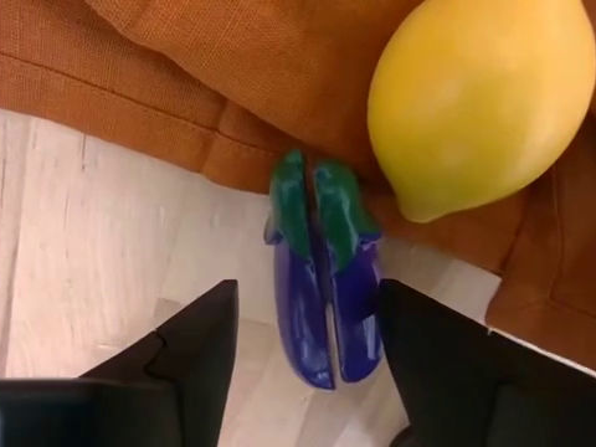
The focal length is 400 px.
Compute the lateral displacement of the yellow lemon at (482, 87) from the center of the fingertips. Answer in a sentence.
The side offset from the fingertips to the yellow lemon at (482, 87) works out to 3.1 centimetres right.
